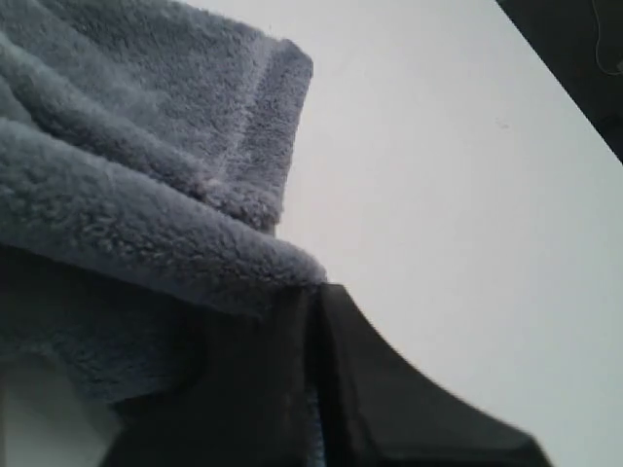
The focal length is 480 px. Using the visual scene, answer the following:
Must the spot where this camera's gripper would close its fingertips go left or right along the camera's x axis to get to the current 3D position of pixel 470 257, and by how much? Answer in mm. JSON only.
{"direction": "right", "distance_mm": 83}

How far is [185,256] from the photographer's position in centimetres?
11.8

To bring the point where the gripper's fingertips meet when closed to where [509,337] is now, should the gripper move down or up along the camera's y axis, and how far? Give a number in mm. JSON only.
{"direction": "down", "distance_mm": 32}

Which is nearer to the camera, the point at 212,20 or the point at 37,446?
the point at 37,446

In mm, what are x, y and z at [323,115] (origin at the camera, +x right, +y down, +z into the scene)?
(7, -50, 246)

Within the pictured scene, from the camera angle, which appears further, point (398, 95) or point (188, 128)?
point (398, 95)

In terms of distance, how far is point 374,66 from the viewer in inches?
10.67

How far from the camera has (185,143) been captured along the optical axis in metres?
0.16

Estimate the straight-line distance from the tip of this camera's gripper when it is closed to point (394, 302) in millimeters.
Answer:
115

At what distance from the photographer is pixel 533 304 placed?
0.858ft

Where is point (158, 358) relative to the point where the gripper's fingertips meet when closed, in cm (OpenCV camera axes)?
(-4.5, 1.0, 1.8)

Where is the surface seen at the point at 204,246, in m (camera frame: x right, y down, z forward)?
(-0.026, 0.009, 0.120)

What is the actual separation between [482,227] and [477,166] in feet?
0.12

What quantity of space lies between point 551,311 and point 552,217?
2.27 inches

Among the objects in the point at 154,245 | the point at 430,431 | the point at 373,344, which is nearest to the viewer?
the point at 430,431

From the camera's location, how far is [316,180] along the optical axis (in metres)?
0.23

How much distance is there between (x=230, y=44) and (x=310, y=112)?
65 mm

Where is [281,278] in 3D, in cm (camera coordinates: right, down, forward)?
(-0.7, 1.7, 12.3)

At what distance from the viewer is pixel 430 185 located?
0.849 ft

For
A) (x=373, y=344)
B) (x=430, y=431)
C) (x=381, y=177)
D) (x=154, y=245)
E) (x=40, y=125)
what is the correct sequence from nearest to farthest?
(x=430, y=431) → (x=373, y=344) → (x=154, y=245) → (x=40, y=125) → (x=381, y=177)

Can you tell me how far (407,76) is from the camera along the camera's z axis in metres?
0.28

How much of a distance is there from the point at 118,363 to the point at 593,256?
0.27 m

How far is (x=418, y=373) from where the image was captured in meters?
0.08

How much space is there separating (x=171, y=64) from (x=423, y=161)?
0.14m

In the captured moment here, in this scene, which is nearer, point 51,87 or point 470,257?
point 51,87

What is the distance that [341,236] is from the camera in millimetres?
227

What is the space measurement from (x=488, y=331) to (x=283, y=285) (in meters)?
0.16
